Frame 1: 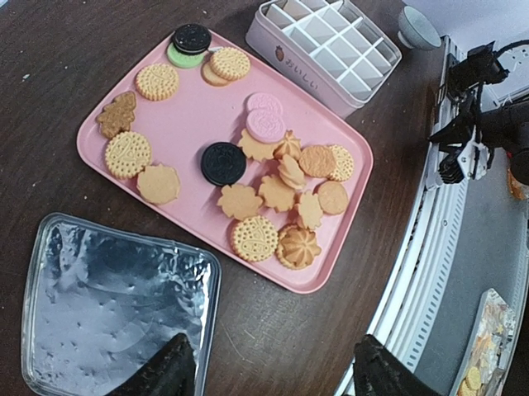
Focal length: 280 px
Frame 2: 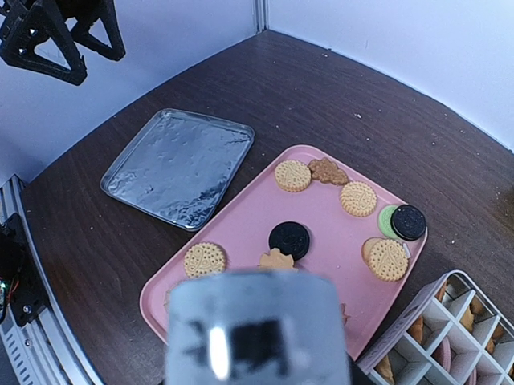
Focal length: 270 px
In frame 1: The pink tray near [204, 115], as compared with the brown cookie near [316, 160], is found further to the left in the image.
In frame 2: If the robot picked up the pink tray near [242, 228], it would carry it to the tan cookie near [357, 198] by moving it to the right in the frame.
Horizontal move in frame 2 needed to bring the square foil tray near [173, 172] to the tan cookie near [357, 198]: right.
